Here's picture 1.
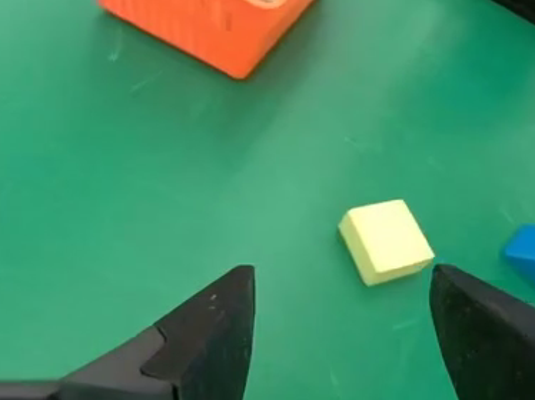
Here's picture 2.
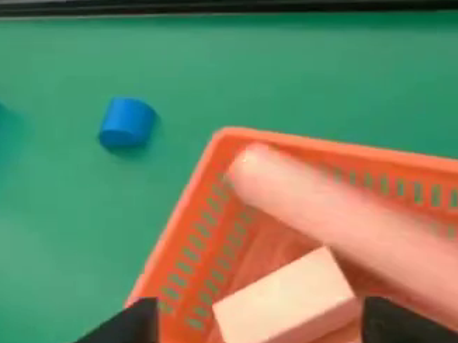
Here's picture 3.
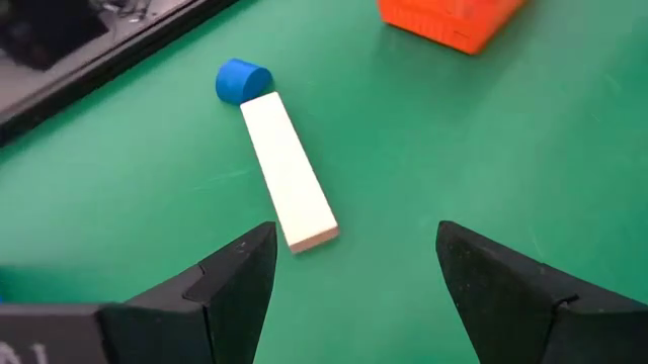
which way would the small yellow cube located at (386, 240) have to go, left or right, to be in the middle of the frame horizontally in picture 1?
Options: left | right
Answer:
left
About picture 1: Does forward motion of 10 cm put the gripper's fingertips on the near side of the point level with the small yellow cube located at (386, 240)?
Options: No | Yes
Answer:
No
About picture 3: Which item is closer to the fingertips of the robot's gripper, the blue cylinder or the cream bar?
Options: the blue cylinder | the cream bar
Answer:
the cream bar
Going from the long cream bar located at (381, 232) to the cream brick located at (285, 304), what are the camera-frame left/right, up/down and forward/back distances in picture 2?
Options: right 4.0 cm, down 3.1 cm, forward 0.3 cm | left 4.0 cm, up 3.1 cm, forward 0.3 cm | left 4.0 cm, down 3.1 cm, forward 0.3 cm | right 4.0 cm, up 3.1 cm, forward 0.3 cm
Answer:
left 4.0 cm, down 3.1 cm, forward 0.3 cm
